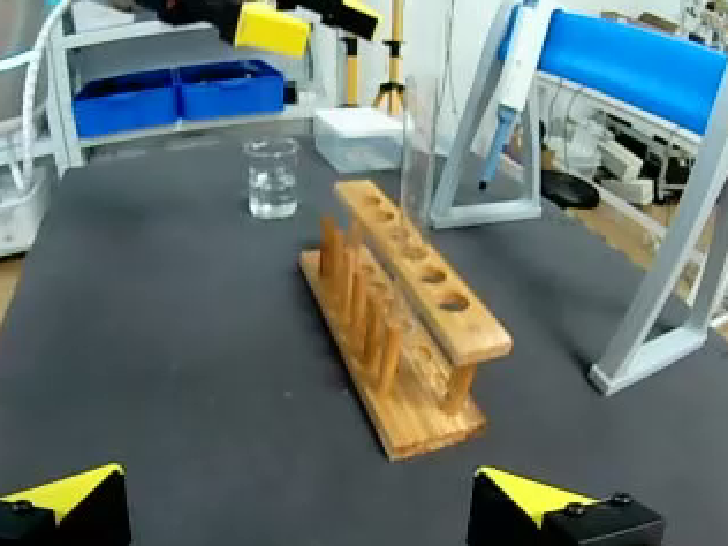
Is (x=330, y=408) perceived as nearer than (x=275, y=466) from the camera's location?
No

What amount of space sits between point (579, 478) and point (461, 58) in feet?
9.313

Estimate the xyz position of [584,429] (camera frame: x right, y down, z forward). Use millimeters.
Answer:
(163, 110, 316)

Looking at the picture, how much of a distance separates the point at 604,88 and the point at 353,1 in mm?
219

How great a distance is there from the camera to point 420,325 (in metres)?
0.387

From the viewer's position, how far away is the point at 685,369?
14.71 inches

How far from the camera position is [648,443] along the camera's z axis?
0.994 ft

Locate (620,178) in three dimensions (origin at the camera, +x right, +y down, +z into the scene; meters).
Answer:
(1.654, -0.616, 2.770)

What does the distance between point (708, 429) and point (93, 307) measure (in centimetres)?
55.4

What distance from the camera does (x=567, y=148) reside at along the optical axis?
9.213 feet

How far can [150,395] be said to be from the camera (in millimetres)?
320

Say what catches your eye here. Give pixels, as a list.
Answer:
- beaker [273,178]

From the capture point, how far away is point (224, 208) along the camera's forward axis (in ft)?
1.935

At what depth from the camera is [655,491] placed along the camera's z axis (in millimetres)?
266

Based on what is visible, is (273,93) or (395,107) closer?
(273,93)

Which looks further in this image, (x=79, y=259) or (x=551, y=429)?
(x=79, y=259)

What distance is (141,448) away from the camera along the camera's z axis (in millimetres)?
279

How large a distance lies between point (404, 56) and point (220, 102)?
124.0 centimetres
